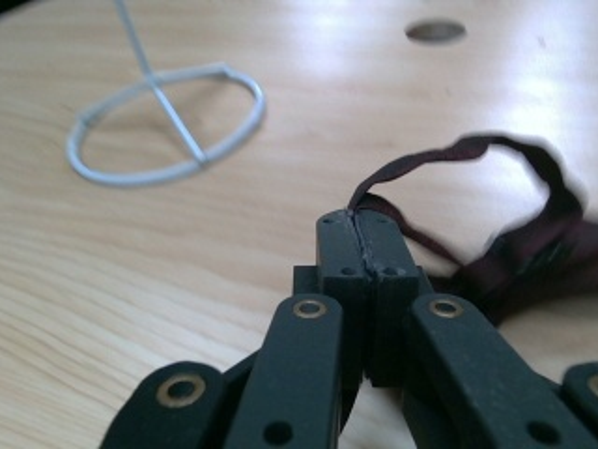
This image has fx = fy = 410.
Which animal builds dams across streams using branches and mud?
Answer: Beavers build dams across streams using branches and mud.
Which one is closer to the lens, the surface at (436, 330) or the surface at (213, 264), in this image?
Answer: The surface at (436, 330).
At what distance from the camera does the surface at (36, 210) appear, in inches? Roughly is fine.
Answer: Around 10 in.
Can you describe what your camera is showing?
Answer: My dark gripper is over a light wood-grain table, with a dark reddish strip of material at its tip and a pale wire ring with a crossbar further back.
Depth of the point seen at (582, 255) from the viewer, in inches? Roughly is fine.
Answer: Around 6 in.
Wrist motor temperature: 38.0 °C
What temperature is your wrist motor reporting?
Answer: My wrist motor is reporting 38.0 °C.
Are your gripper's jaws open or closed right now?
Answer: Closed, or very nearly so.
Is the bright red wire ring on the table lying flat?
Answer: The wire ring on the table is white or pale blue-grey, not bright red.
